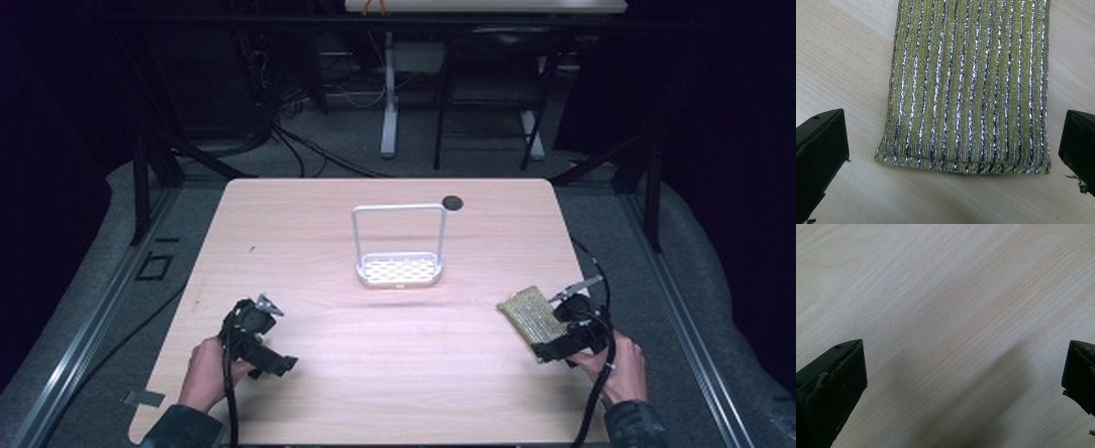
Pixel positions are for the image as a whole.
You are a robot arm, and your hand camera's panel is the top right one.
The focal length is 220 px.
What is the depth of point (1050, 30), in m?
0.14
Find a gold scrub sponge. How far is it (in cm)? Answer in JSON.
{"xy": [970, 77], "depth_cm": 12.9}
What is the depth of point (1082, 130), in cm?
7.9
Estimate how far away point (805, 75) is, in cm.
13.1
